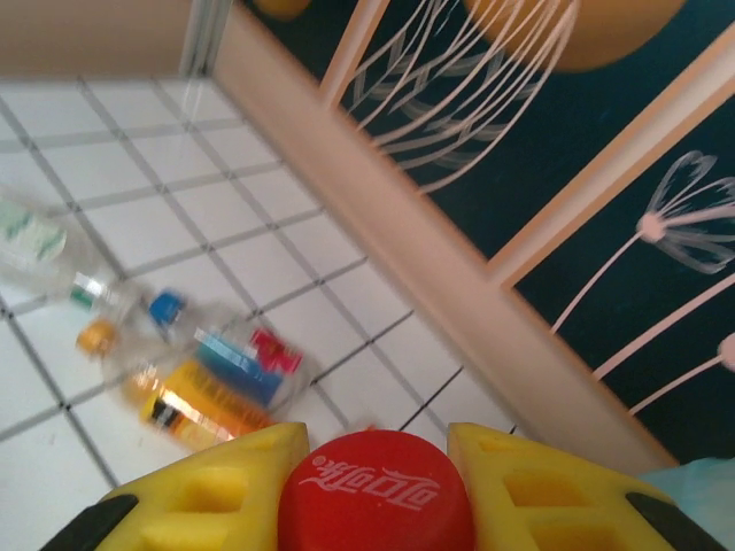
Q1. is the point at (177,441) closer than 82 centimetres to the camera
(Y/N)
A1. Y

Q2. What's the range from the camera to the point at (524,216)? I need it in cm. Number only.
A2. 53.2

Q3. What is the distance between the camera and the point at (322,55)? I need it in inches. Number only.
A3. 25.0

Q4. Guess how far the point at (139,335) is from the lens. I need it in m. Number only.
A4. 0.417

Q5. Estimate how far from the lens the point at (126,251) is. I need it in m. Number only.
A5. 0.476

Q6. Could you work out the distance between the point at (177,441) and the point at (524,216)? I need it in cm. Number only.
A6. 42.9

